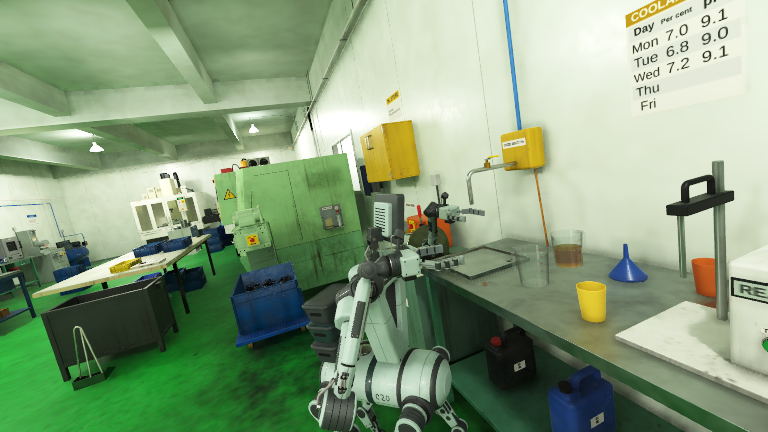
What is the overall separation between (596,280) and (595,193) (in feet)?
1.360

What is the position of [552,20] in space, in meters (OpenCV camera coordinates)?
(0.745, -0.864, 1.374)

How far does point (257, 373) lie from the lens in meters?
2.467

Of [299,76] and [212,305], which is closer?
[212,305]

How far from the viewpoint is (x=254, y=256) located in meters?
3.571

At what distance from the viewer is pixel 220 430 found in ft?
6.312

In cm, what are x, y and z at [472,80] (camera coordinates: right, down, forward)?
(55.3, -84.7, 194.2)

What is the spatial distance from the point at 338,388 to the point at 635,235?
1267mm

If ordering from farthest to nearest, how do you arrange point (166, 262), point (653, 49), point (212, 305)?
point (212, 305), point (166, 262), point (653, 49)

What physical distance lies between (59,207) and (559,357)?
15.167m

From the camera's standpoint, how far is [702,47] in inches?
37.29

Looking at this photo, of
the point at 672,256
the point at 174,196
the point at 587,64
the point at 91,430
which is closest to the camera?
the point at 672,256

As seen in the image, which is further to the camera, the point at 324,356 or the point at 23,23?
the point at 23,23

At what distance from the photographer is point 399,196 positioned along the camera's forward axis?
1109mm

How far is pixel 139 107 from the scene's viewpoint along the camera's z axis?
19.432ft

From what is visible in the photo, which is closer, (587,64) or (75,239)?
(587,64)

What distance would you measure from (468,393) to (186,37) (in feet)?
17.864

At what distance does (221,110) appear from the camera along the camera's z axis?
6.471m

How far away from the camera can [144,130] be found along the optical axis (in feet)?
29.566

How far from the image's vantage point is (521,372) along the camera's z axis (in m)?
1.583

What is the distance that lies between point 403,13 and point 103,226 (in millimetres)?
13951

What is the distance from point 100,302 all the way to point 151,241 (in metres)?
9.378

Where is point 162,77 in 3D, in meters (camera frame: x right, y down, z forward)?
(-4.048, -2.531, 5.679)
